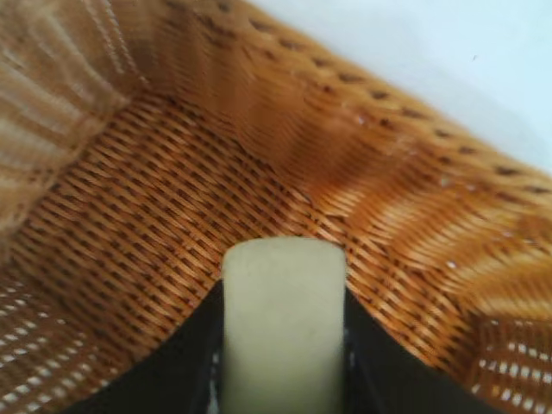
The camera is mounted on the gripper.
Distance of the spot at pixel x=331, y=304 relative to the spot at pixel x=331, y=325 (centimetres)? 0.4
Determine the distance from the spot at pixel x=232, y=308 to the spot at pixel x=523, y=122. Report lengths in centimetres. 19.8
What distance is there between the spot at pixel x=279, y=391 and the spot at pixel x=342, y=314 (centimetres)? 2.1
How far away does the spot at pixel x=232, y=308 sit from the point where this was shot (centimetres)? 9.2
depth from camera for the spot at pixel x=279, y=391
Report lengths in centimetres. 8.5
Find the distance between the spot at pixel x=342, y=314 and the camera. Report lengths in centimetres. 9.7
